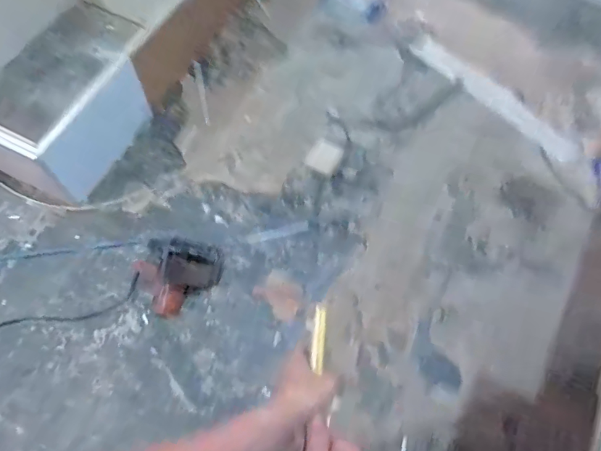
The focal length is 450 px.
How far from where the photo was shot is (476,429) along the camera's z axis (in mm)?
1307

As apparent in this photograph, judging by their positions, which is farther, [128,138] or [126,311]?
[128,138]

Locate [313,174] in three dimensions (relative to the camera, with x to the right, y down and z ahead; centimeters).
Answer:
(4.8, -19.3, 171.9)

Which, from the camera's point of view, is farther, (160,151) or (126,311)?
(160,151)

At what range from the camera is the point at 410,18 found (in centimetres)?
223.0

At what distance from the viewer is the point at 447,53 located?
2192mm

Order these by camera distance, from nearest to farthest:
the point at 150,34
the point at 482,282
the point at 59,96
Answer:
the point at 482,282 < the point at 150,34 < the point at 59,96

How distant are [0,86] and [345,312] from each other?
5.640 feet

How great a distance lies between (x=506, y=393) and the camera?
1.319 metres

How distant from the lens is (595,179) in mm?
1780

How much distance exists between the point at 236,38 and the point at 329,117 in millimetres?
604

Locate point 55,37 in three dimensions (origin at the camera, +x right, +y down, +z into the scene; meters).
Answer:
(-1.067, -0.821, 1.958)

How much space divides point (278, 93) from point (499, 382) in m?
1.284

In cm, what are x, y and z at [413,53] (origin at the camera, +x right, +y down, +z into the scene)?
(56.1, -85.5, 225.7)

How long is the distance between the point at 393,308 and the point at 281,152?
0.715 meters

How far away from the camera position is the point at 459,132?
5.907ft

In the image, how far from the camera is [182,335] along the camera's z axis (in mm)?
1430

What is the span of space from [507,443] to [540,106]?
1.403 m

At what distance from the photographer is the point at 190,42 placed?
178.5 cm

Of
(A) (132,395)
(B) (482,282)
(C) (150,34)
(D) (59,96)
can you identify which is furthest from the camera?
(D) (59,96)

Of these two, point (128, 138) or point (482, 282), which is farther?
point (128, 138)

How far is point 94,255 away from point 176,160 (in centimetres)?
46.1

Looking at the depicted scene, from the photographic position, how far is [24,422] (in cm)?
131.3
